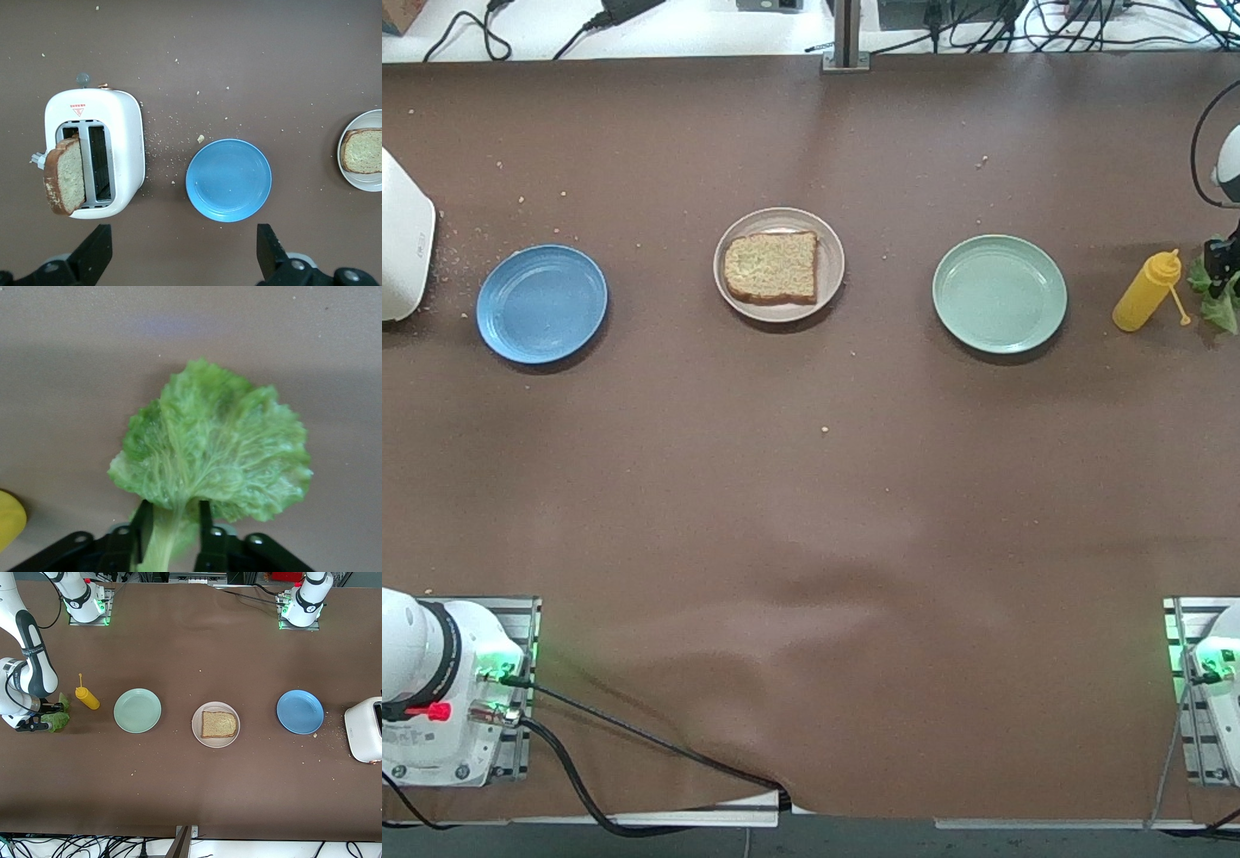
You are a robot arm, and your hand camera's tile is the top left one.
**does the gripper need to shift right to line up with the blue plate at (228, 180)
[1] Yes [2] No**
1

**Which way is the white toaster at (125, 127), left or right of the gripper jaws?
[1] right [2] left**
2

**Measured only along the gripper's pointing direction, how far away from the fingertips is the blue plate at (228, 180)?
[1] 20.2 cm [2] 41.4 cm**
2

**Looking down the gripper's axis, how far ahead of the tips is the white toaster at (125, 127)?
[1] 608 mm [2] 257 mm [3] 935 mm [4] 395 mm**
2

